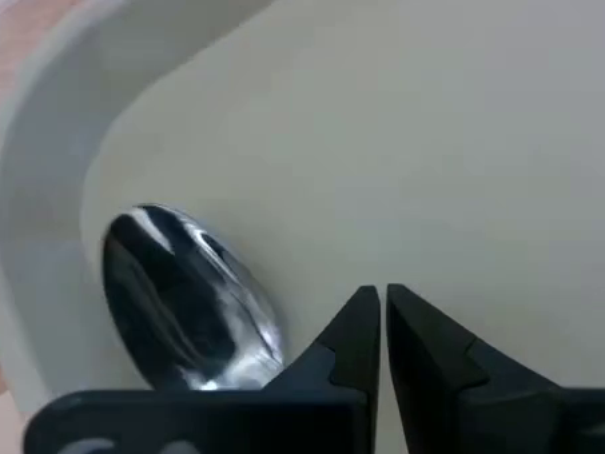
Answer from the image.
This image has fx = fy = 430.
> Point 525,378 or point 394,110, which one's closer?
point 525,378
> the camera and point 386,3 more than 8 cm apart? (Y/N)
Y
> In this picture, how far from the camera is point 449,350?
approx. 6.8 cm
